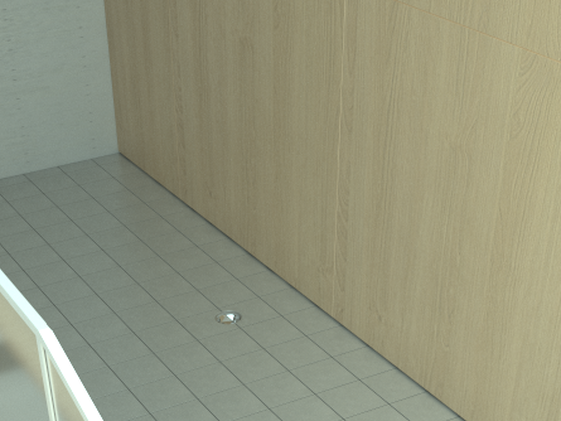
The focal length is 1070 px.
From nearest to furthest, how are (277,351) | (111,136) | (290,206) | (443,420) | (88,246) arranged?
(443,420), (277,351), (290,206), (88,246), (111,136)

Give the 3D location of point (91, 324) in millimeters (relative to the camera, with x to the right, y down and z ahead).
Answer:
(-1286, 733, 7460)

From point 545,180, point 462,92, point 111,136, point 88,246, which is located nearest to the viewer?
point 545,180

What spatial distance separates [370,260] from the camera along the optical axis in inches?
274

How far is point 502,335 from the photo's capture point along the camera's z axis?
5917mm

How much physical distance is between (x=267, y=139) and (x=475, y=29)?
2313 millimetres

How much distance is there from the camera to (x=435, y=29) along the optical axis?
19.9 ft

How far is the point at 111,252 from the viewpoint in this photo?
27.9 ft

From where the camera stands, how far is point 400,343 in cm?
680

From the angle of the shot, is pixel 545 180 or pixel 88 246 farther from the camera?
pixel 88 246

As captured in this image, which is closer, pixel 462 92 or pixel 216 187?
pixel 462 92

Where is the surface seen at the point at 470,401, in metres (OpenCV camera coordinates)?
(1.10, 1.05, 6.25)

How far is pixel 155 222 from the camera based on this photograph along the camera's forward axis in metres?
8.99

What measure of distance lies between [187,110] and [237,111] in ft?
2.79

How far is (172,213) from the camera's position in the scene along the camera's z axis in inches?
360

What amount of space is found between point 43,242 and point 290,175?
2.21 meters

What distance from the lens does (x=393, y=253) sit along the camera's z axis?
6711mm

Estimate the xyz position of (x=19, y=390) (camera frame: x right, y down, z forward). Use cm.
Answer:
(-52, 34, 212)

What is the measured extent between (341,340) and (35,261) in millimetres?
2567

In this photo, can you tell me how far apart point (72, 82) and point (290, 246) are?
311cm

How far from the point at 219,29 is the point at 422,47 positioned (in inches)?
91.4

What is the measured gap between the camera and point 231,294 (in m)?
7.84

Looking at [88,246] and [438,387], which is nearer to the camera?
[438,387]
